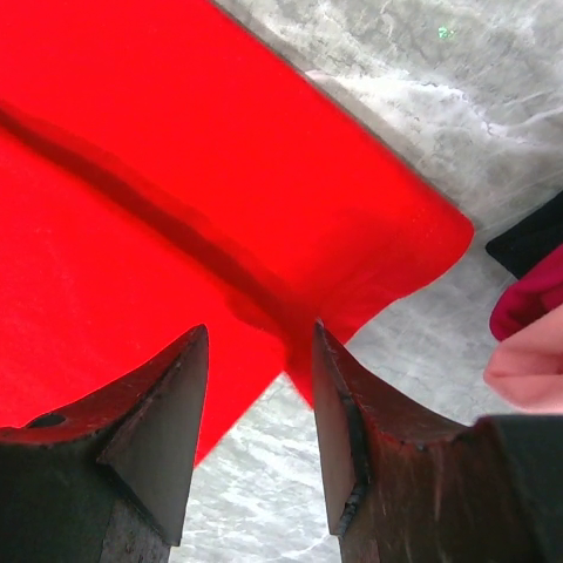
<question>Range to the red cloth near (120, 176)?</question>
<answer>6.7 inches.</answer>
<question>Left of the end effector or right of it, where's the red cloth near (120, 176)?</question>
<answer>Easy: left.</answer>
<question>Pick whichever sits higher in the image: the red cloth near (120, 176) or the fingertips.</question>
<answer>The red cloth near (120, 176) is higher in the image.</answer>
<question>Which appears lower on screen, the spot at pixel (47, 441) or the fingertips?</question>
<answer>The spot at pixel (47, 441) is lower in the photo.</answer>
